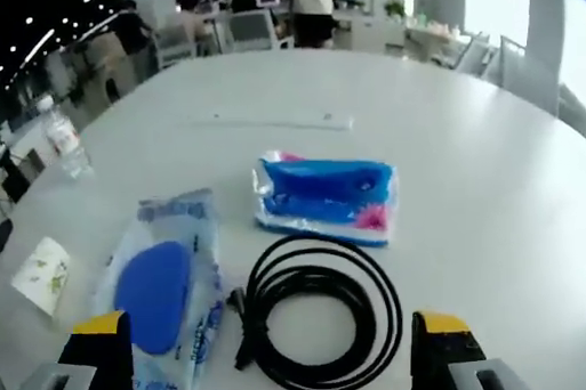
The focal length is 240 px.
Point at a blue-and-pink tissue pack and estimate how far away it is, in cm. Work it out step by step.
Position in the image: (339, 198)
Edge pixels: (320, 234), (328, 160)
Size in the image = √((328 − 320)² + (234 − 160)²) = 74 px
Physical size ≈ 6.9 cm
Distance from the camera = focal length × physical size ÷ size in the image = 240 × 6.9 ÷ 74 = 22.4 cm
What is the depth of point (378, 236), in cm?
20.4
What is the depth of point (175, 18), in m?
1.991
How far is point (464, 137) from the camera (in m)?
0.303
